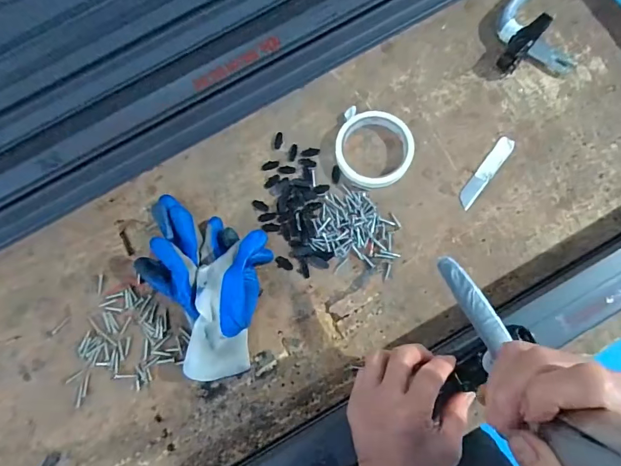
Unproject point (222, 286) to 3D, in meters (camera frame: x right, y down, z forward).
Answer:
(-0.090, 0.055, 0.401)

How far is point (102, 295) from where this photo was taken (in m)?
0.474

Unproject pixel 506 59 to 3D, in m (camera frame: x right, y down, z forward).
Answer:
(0.244, -0.217, 0.487)

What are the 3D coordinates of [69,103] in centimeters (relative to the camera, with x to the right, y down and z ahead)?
(-31.7, -17.0, 51.3)

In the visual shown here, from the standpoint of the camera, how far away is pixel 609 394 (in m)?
0.198

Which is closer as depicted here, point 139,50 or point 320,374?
point 320,374

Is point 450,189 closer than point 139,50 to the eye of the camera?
Yes

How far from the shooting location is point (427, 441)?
32.0 cm

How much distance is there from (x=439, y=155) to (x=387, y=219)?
106 millimetres

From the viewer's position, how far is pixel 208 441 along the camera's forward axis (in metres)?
0.442

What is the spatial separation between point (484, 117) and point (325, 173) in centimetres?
21.5

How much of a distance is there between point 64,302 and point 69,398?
11.1 cm

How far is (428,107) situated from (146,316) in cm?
43.9

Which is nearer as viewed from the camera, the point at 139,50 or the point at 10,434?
the point at 10,434

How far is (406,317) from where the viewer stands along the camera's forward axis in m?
0.452

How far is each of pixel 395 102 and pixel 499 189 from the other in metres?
0.170

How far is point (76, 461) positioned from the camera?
0.444 meters

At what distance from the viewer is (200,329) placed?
424 millimetres

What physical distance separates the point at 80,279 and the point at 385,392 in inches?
15.17

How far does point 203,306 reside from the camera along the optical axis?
41.1 cm

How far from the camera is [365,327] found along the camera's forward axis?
45.9cm
